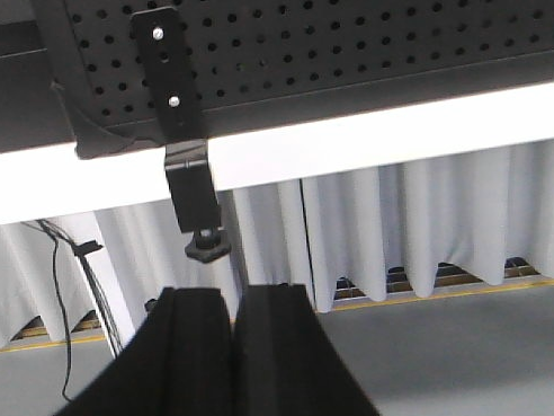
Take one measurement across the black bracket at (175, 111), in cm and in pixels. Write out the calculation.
Actual span ≈ 18.3 cm
Edge pixels: (153, 10), (210, 261)
Span in pixels = √((210 - 153)² + (261 - 10)²) = 257 px
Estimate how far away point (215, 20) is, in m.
0.35
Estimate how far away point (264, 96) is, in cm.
38.0
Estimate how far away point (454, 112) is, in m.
0.38
